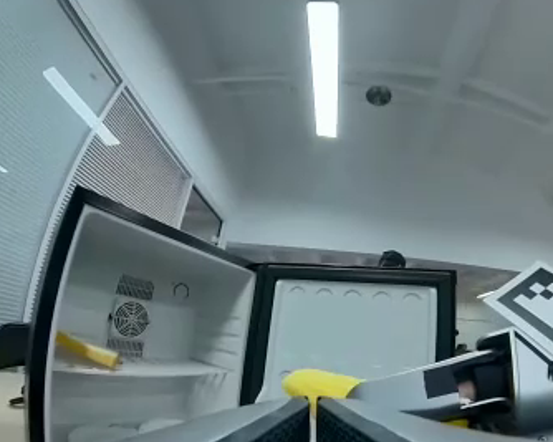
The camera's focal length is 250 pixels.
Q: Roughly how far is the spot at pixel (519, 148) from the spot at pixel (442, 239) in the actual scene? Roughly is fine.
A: Approximately 1.7m
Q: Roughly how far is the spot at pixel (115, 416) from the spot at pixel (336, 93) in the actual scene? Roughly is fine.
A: Approximately 2.2m
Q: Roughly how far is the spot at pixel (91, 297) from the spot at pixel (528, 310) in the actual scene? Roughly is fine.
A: Approximately 0.7m
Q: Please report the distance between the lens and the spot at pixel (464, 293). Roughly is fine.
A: Approximately 3.6m
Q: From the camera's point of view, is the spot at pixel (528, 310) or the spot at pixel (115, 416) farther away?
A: The spot at pixel (115, 416)
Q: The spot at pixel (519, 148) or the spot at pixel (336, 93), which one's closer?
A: The spot at pixel (336, 93)
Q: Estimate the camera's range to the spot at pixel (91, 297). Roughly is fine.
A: Approximately 0.5m
